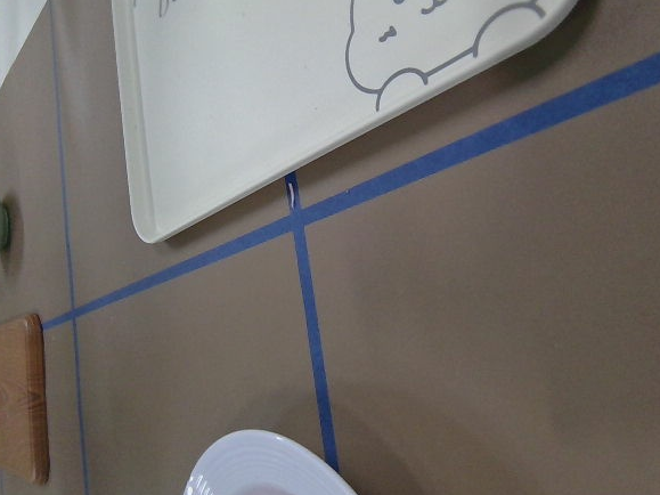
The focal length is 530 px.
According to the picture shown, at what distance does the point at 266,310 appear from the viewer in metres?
0.331

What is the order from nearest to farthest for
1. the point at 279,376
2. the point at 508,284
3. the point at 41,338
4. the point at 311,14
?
the point at 508,284 < the point at 311,14 < the point at 279,376 < the point at 41,338

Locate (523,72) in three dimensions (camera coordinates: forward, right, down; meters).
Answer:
(0.208, 0.077, -0.069)

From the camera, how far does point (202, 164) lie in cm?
38.3

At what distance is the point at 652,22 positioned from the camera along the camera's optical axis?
175 millimetres

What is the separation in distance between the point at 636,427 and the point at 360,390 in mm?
130

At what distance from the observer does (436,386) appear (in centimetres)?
23.8

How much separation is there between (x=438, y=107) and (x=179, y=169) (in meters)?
0.236

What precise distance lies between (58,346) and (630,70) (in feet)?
2.129

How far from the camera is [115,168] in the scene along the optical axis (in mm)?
505

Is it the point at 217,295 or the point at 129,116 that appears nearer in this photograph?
the point at 217,295

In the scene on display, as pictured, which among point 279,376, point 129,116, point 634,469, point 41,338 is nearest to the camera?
point 634,469

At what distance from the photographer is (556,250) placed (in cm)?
19.8

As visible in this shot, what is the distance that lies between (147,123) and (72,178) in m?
0.199

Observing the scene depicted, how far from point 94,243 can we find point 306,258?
0.336m

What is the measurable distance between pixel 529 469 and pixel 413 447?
0.189ft

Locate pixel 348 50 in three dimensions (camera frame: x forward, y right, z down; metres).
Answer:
(0.276, 0.010, -0.103)

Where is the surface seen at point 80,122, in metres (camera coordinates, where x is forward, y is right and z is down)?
(0.574, -0.270, -0.135)

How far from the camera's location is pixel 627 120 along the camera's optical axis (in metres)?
0.180

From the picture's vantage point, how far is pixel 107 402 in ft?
1.709

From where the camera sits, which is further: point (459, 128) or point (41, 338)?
point (41, 338)

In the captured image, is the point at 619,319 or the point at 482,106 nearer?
the point at 619,319

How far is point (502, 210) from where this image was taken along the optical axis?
0.703ft
